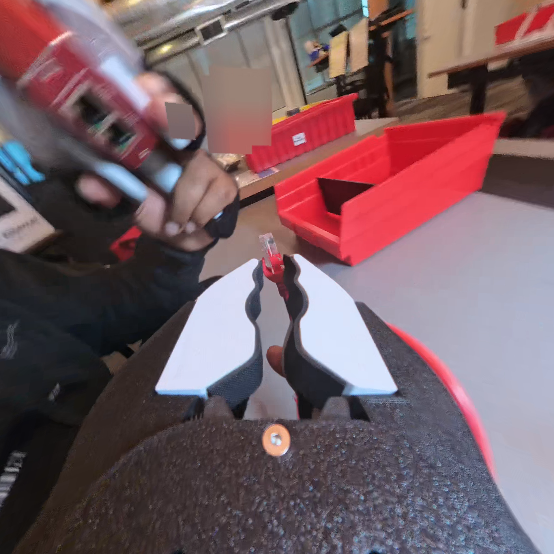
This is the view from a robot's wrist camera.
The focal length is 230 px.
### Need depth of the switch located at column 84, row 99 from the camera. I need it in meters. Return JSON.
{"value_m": 0.085}

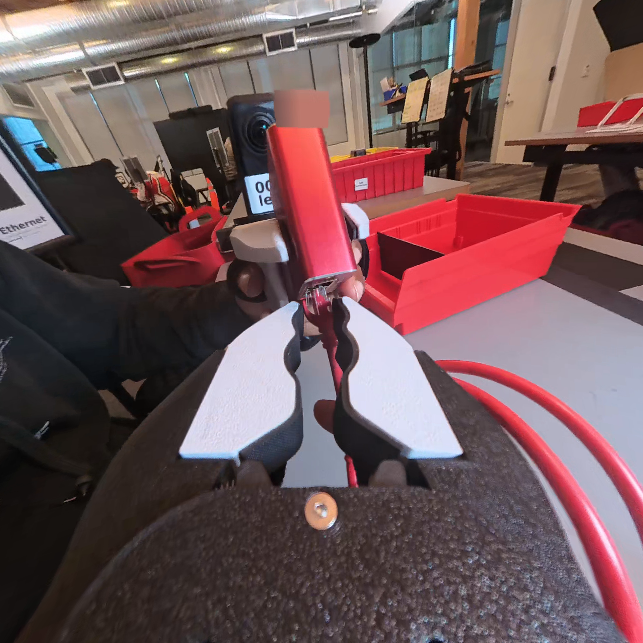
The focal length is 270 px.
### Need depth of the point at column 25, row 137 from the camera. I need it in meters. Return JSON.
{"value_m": 4.636}

